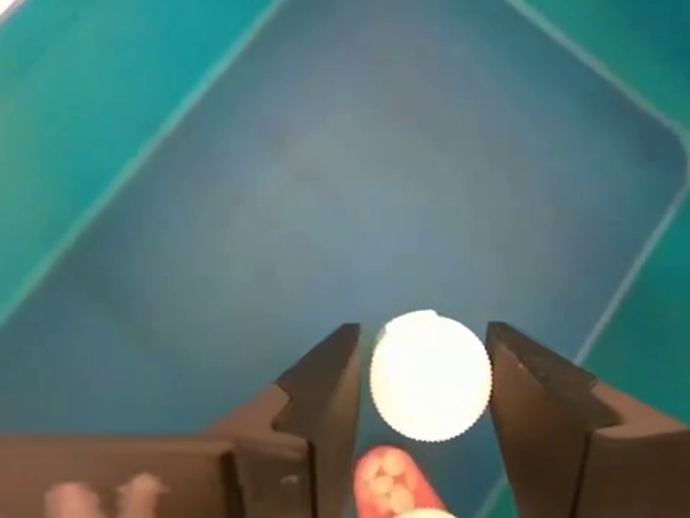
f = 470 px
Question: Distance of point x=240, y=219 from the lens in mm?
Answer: 170

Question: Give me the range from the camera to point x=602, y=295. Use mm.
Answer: 174

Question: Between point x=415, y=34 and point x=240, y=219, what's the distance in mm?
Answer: 99

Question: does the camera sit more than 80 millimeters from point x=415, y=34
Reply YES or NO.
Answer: YES.

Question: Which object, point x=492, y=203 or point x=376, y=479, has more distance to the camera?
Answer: point x=492, y=203

